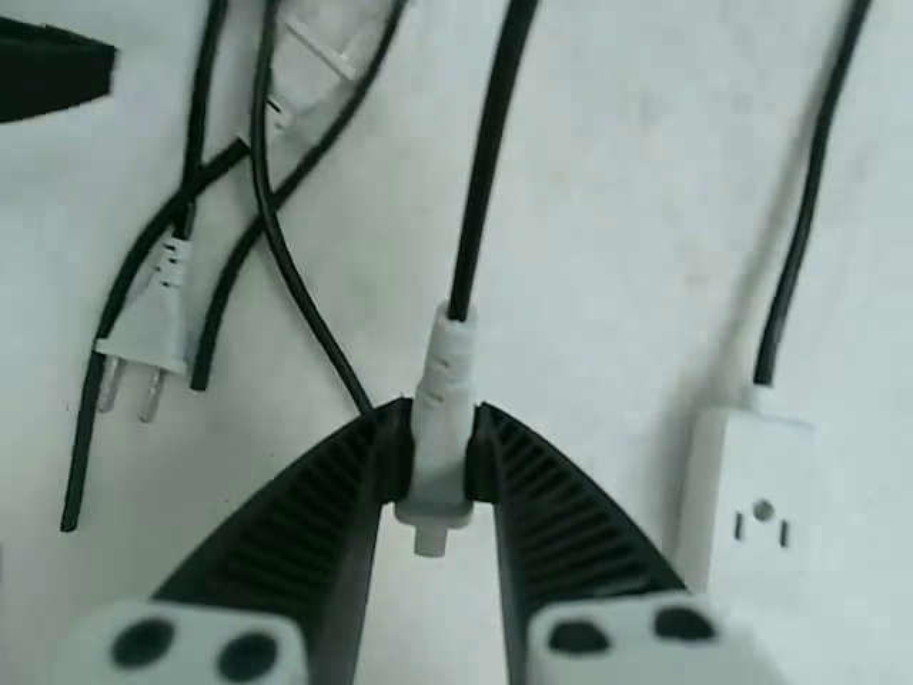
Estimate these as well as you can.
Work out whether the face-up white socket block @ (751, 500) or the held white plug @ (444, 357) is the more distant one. the face-up white socket block
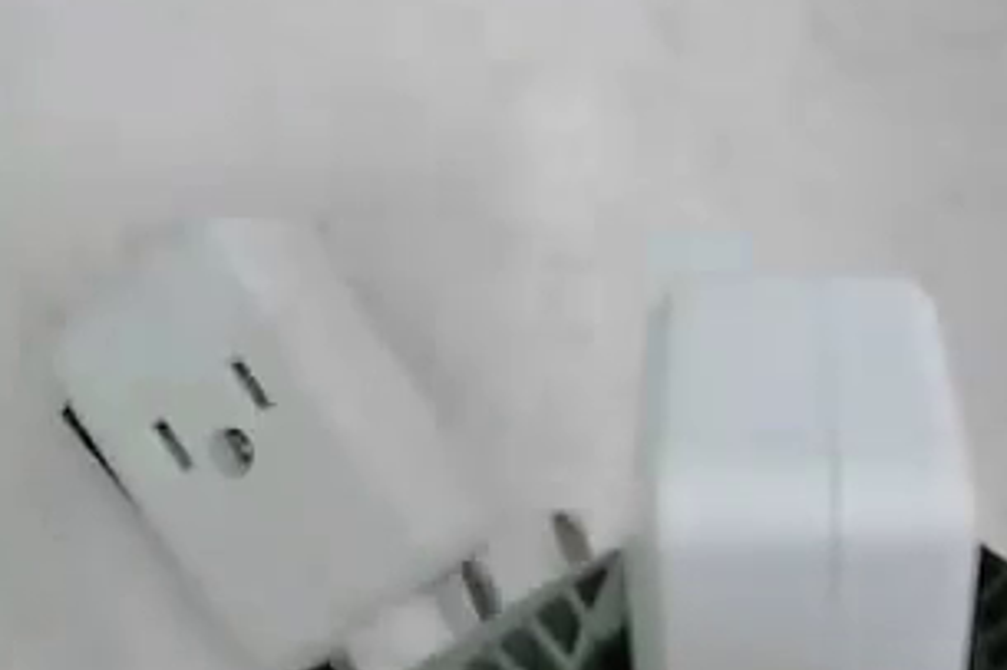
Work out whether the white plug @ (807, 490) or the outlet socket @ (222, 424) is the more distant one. the outlet socket
